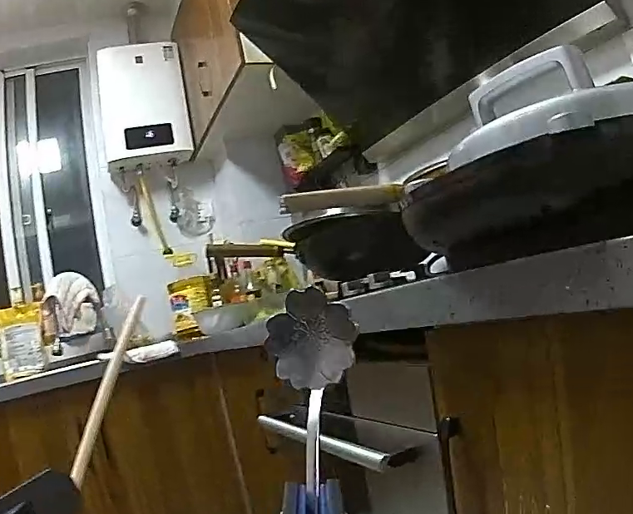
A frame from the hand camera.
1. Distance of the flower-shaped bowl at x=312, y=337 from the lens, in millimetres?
I'd say 141 mm.
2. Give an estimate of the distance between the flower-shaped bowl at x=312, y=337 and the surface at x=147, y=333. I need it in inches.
That's roughly 72.6 in.
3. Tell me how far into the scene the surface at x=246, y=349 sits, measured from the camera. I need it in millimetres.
The camera is 1152 mm from the surface at x=246, y=349.
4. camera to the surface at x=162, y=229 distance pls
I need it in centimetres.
The depth is 201.2 cm.
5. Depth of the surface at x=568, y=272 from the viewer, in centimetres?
About 31.5 cm.
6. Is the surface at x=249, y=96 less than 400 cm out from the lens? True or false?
true
